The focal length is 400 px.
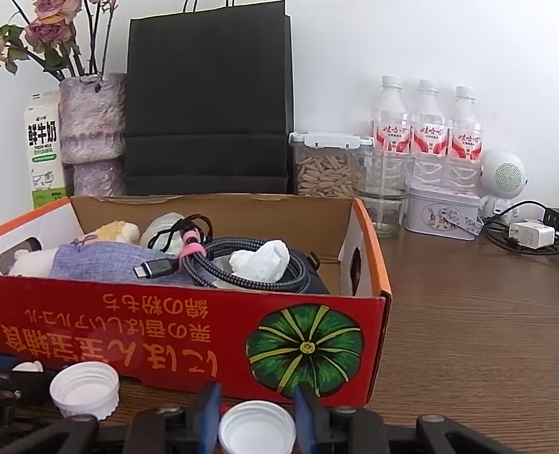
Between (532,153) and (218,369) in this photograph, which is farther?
(532,153)

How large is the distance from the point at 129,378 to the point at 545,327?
0.345 metres

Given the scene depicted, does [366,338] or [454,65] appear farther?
[454,65]

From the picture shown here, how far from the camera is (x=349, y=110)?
0.661 meters

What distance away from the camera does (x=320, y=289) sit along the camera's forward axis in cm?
29.1

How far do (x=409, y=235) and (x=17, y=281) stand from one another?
481 millimetres

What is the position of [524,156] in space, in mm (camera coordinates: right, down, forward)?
(444, -146, 632)

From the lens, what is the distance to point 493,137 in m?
0.633

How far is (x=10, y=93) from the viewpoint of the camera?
0.723 m

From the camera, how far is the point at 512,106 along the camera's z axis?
0.614 m

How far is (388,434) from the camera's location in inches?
3.33

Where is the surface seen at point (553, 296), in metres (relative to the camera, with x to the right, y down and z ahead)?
(0.302, 0.062, 0.363)

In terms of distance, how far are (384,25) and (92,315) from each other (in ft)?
2.086

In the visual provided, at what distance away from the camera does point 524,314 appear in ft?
1.062

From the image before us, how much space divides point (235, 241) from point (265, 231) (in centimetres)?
11.9

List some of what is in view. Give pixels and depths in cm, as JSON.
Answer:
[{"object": "white bottle cap", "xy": [84, 388], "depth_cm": 19.3}, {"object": "red cardboard box", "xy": [159, 328], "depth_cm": 20.2}]

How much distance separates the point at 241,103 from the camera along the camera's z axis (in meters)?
0.569
